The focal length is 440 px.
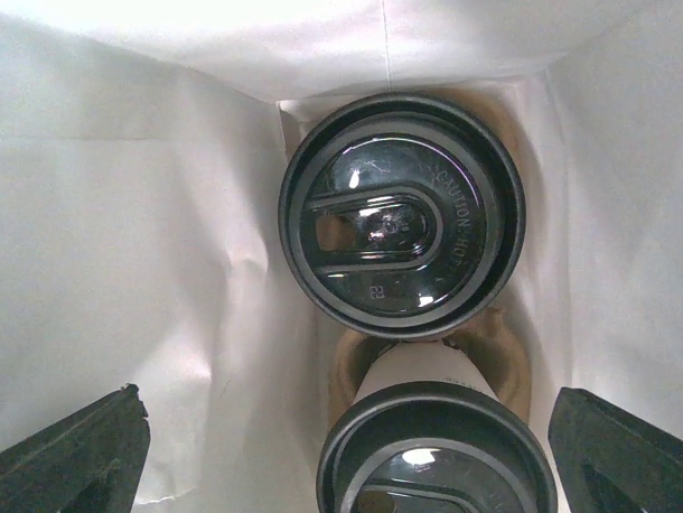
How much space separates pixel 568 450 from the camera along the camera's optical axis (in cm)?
8.7

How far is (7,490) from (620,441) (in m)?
0.092

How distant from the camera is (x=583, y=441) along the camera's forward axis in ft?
0.267

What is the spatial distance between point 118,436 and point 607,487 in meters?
0.093

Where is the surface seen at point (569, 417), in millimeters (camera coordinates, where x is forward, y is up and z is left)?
(86, -32, -45)

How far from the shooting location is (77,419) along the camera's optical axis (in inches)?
3.00

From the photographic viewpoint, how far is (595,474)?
8.1 centimetres

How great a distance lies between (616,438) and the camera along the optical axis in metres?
0.073

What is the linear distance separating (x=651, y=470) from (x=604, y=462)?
0.037 ft

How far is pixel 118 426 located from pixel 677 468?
0.306ft

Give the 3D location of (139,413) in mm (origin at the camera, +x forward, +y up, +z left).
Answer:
(92, -33, 43)

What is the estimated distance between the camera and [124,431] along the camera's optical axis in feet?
0.280

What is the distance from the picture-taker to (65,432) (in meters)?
0.072

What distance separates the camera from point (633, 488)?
6.9cm

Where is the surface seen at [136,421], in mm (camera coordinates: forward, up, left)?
(90, -35, 43)

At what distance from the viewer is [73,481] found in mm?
70
